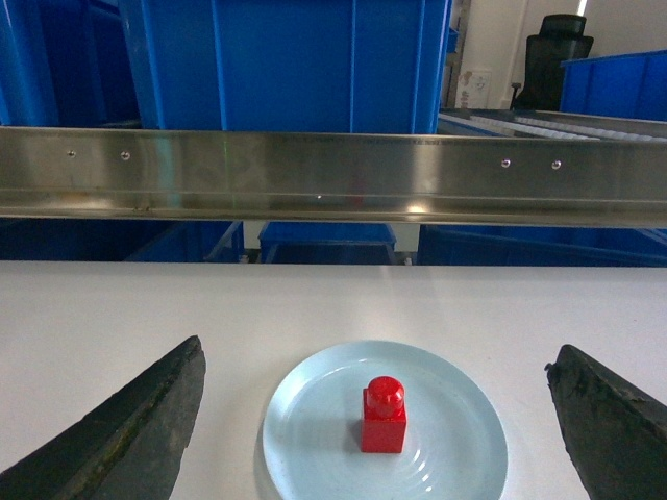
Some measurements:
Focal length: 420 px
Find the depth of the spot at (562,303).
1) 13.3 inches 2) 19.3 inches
2)
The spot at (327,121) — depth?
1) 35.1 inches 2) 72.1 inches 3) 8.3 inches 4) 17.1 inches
4)
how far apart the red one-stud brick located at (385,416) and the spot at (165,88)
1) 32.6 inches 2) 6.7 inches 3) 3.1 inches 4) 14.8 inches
4)
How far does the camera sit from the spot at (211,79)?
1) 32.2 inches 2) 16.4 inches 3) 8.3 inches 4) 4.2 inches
2)
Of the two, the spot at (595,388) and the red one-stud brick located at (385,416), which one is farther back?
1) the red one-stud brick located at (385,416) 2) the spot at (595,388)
1)
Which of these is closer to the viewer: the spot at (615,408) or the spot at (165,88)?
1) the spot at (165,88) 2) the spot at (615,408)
2)
